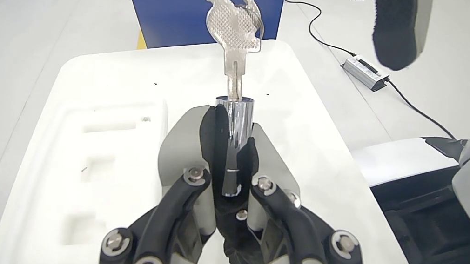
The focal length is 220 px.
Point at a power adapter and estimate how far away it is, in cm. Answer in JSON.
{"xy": [354, 66], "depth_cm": 145.8}
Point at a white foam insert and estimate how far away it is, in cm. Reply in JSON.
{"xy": [94, 179], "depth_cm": 34.0}
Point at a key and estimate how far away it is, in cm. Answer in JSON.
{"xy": [232, 25], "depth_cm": 10.9}
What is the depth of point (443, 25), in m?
1.952
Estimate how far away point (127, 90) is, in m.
0.500
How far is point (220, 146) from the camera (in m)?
0.110
